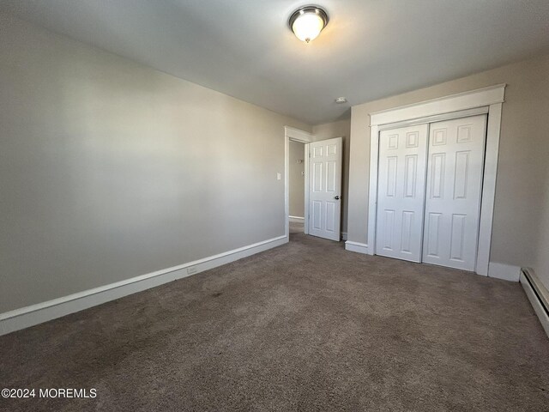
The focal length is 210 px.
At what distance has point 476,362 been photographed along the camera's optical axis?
138cm

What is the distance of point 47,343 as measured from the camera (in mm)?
1587

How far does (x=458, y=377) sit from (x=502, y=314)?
110 cm

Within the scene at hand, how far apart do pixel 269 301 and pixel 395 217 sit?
2447mm

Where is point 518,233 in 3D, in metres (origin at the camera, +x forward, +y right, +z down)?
(2.43, 2.85, 0.33)

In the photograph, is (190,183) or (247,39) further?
(190,183)

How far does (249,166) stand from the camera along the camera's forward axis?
3496 millimetres

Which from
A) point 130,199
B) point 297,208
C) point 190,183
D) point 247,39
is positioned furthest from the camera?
point 297,208

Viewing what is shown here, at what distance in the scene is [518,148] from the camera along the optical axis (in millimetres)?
2393

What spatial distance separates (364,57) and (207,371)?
308 cm

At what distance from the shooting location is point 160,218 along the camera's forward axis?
2.53m

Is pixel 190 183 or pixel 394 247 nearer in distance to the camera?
pixel 190 183

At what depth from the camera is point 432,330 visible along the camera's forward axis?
1.69 metres

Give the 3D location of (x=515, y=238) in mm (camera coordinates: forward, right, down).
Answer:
(2447, 2842, 379)

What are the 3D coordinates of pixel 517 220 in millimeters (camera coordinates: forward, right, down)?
(2424, 2835, 165)

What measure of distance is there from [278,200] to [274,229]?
1.88 feet

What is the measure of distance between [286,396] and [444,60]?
335cm

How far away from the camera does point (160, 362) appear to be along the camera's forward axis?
1400 millimetres

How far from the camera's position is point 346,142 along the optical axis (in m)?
4.36

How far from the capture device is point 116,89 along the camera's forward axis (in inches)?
84.6

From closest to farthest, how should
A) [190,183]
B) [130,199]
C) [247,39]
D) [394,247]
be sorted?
1. [247,39]
2. [130,199]
3. [190,183]
4. [394,247]

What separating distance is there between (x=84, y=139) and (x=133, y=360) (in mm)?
1982

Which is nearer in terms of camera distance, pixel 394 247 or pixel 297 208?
pixel 394 247
